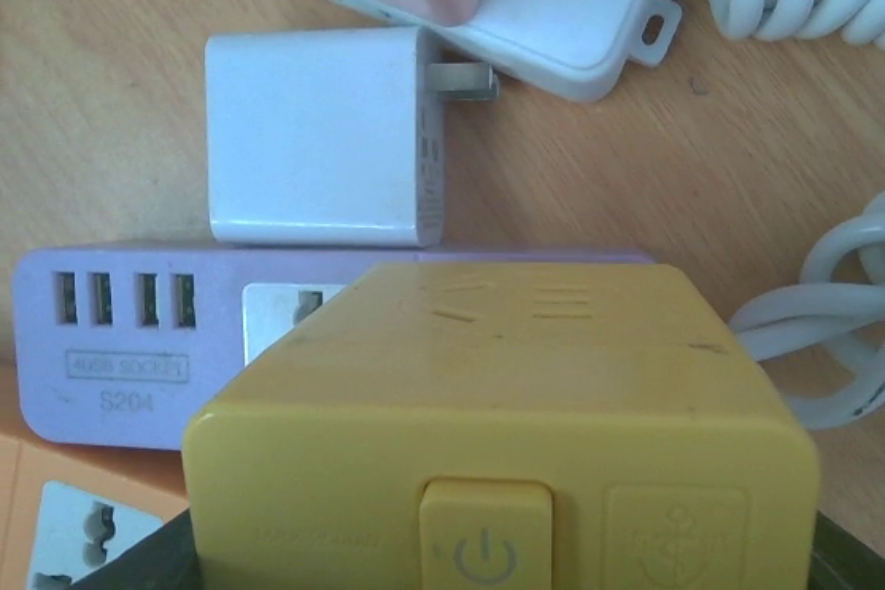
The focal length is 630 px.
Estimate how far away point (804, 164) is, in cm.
15.2
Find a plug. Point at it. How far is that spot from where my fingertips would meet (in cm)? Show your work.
Where the fingertips would meet: pixel (506, 490), depth ~ 9.5 cm
Plug: pixel (324, 118), depth ~ 13.9 cm
Forward = object depth - fingertip depth = 13.9 - 9.5 = 4.4 cm
Right of the fingertips ~ -4.0 cm
Down from the fingertips ~ -6.7 cm
Distance = sqrt(forward**2 + right**2 + down**2) = sqrt(4.4**2 + (-4.0)**2 + (-6.7)**2) = 9.0 cm
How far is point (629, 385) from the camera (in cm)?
6.1
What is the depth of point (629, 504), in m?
0.056
